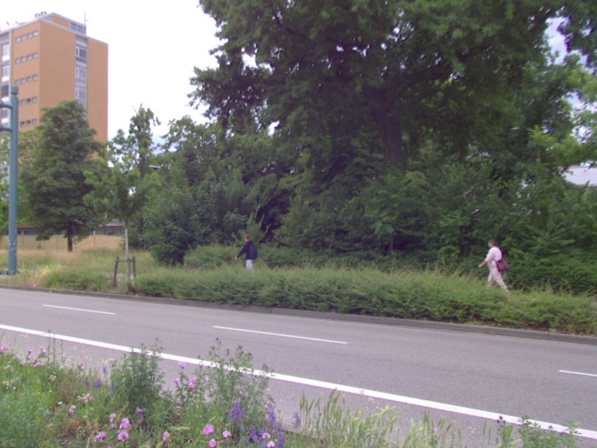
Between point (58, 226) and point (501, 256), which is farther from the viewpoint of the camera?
point (58, 226)

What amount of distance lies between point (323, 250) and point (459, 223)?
5.20m

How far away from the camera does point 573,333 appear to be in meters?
11.3

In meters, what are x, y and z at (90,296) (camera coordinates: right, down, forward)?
(-6.65, 2.24, 18.39)

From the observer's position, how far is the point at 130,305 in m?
15.7

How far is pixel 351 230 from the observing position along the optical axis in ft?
67.9

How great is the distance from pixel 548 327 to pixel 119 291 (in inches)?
486

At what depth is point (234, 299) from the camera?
50.3 feet

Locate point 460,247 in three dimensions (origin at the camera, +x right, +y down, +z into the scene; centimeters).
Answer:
(489, 72, 1935)

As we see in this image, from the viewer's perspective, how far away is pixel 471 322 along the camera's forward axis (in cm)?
1228

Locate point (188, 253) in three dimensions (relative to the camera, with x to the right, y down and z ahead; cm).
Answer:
(-547, 144, 2921)

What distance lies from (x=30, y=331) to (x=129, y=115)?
116ft

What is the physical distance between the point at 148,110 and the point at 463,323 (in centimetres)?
3624

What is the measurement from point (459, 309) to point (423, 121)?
1414 centimetres

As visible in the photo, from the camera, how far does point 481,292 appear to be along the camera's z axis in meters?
12.6

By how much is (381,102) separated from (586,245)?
29.4 feet

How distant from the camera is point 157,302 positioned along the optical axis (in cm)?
1663

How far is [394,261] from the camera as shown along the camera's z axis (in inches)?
801

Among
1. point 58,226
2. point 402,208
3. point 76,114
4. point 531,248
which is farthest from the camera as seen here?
point 76,114

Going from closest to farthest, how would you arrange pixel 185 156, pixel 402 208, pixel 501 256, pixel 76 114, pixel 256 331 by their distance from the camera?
pixel 256 331, pixel 501 256, pixel 402 208, pixel 185 156, pixel 76 114

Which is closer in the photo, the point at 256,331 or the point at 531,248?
the point at 256,331

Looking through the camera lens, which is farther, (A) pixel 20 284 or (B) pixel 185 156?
(B) pixel 185 156

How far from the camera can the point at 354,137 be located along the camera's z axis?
29.8 meters
